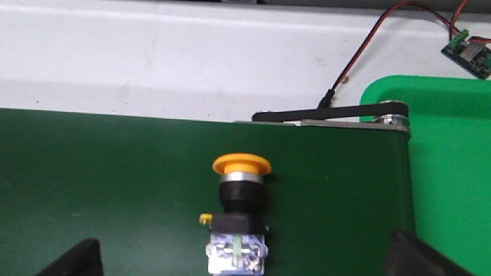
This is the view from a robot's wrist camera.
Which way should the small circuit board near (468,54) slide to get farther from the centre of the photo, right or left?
right
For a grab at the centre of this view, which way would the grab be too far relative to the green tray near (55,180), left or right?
right
